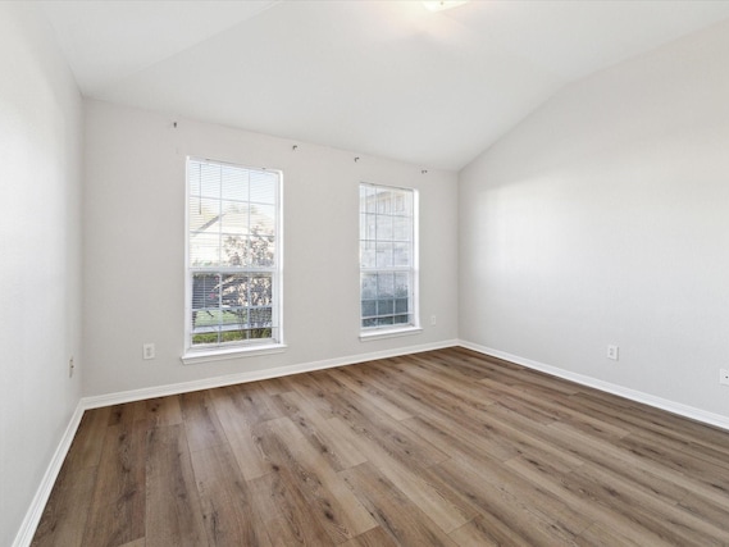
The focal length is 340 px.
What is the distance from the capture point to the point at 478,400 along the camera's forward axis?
283cm

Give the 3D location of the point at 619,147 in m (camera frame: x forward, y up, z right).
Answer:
(3.02, 1.09, 2.20)

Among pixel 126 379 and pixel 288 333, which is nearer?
pixel 126 379

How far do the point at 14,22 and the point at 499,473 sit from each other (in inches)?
118

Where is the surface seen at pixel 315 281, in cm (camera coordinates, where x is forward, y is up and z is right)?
(351, -8, -51)

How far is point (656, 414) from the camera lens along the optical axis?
2657mm

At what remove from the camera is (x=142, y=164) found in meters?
2.68

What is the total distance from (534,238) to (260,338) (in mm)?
3044

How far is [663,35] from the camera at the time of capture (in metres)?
2.65

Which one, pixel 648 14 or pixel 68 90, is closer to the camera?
pixel 68 90

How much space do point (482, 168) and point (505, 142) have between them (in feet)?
1.27

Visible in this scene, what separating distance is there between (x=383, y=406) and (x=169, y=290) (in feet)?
6.58

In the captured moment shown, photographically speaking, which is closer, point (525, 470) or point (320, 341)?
point (525, 470)

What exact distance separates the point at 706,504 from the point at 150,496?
2.66 metres

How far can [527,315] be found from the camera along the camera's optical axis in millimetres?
3784

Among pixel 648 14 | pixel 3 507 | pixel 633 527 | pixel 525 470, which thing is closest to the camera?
pixel 3 507

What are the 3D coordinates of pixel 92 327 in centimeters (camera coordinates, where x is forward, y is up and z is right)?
(252, -41, -207)

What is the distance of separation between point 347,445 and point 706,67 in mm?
3674

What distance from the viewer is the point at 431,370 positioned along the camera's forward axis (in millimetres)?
3563

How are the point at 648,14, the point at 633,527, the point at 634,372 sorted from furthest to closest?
the point at 634,372 → the point at 648,14 → the point at 633,527

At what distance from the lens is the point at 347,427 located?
2.33 m

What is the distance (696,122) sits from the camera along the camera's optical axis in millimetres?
2617

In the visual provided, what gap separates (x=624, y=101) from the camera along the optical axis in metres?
2.99
